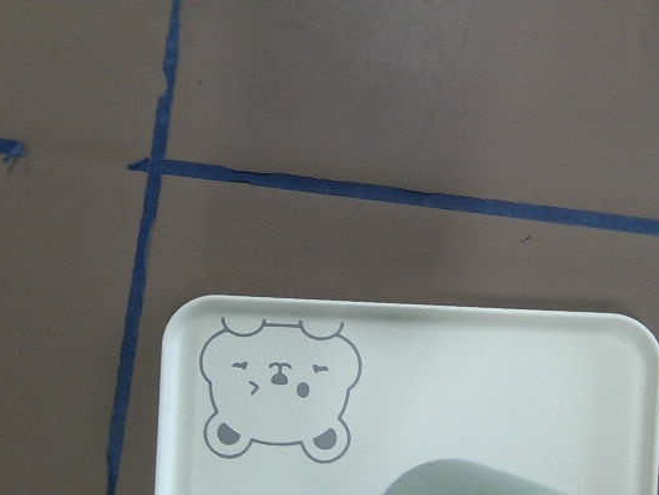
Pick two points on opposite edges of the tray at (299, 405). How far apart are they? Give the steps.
Physical span ≈ 31.5 cm
Edge pixels: (158, 443), (657, 466)
Span in the image = √((657 - 158)² + (466 - 443)²) = 500 px
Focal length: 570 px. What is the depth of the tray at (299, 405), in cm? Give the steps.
Distance from the camera = focal length × physical span / span in the image = 570 × 31.5 / 500 = 35.9 cm
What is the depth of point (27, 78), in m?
0.374
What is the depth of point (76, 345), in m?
0.373
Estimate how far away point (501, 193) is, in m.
0.365
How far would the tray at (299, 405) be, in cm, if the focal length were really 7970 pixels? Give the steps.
Distance from the camera = focal length × physical span / span in the image = 7970 × 31.5 / 500 = 502.1 cm
